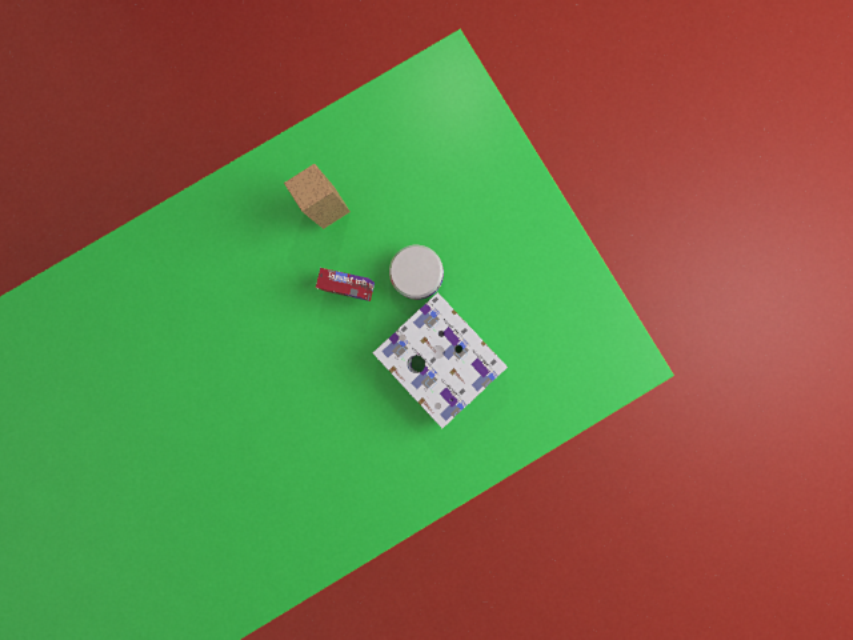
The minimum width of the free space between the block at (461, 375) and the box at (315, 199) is 20 cm.
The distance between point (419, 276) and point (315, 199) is 19 cm.
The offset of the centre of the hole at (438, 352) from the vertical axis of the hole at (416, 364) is 4 cm.
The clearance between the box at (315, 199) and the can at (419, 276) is 11 cm.
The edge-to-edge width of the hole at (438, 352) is 2 cm.
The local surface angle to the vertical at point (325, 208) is 0°.
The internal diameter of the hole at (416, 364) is 3 cm.
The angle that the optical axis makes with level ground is 84°.
